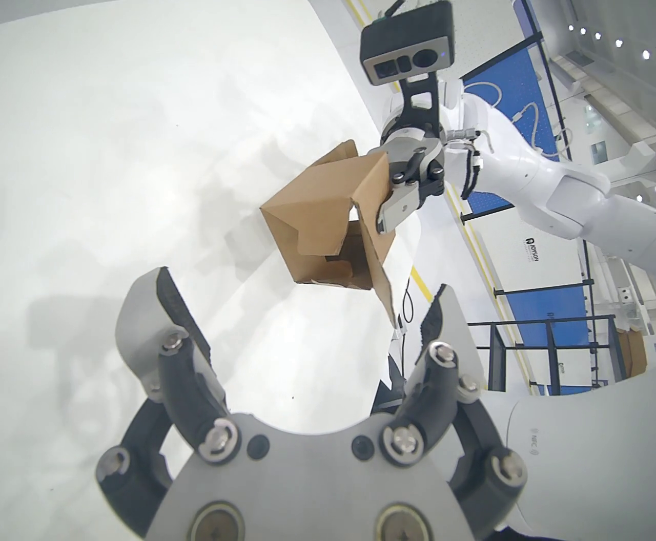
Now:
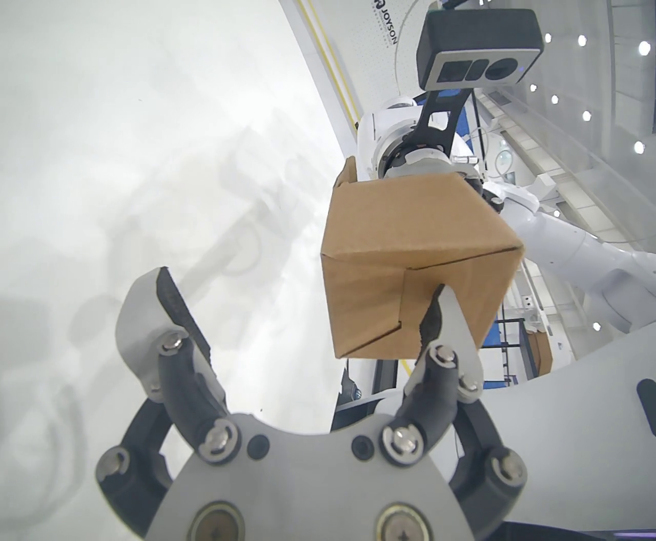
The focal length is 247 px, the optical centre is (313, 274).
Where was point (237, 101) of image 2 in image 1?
[268, 109]
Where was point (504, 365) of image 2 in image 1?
[593, 368]
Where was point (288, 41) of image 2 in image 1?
[321, 37]
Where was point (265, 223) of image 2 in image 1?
hidden
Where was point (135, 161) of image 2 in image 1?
[177, 179]
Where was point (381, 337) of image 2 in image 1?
moved
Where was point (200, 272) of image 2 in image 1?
[236, 272]
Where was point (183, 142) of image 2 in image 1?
[218, 157]
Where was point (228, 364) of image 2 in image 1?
[262, 354]
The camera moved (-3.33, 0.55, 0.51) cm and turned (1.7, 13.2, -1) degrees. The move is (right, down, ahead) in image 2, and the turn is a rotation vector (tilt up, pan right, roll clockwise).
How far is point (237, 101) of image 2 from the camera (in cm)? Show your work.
Match in image 1: (268, 109)
Lens distortion: too large to triangulate
Depth by eye ≈ 30.7 cm
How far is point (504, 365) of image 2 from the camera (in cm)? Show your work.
Match in image 1: (593, 368)
Lens distortion: too large to triangulate
Depth by eye ≈ 328.7 cm
